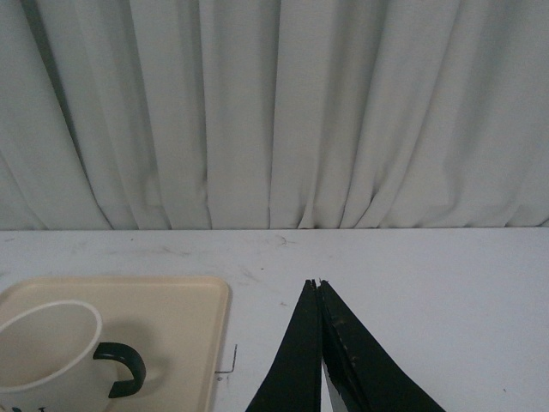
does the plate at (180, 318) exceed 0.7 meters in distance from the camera no
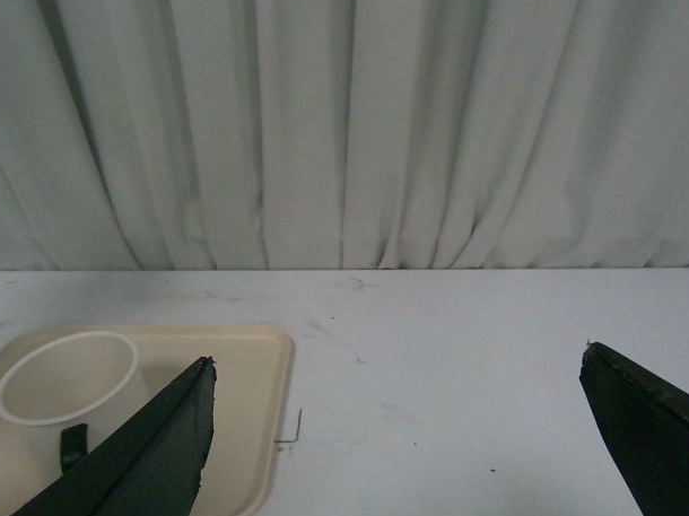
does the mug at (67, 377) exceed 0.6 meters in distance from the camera no
